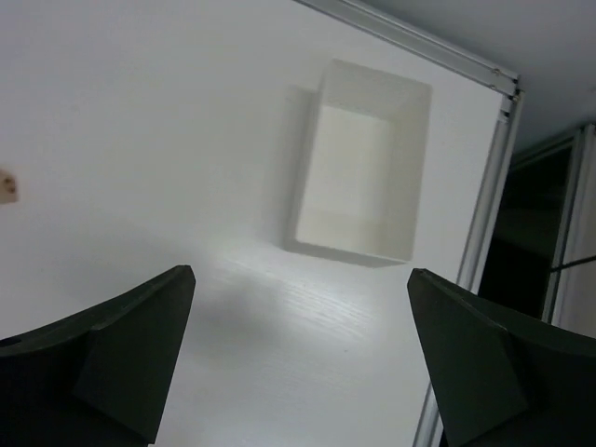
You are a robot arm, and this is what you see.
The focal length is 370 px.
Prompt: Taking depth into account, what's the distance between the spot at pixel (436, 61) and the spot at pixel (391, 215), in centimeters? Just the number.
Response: 23.7

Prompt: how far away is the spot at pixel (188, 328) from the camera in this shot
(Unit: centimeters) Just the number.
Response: 40.7

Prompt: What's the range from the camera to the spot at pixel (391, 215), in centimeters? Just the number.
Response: 45.0

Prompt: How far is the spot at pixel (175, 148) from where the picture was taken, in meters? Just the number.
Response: 0.435

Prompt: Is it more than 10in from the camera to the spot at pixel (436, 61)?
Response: Yep.

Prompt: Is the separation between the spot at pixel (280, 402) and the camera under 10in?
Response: Nope.

